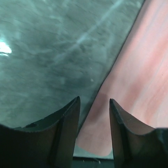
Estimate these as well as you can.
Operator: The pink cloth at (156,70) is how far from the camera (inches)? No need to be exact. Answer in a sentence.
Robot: It's roughly 8 inches from the lens.
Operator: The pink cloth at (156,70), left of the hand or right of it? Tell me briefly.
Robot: Right, judging by the image.
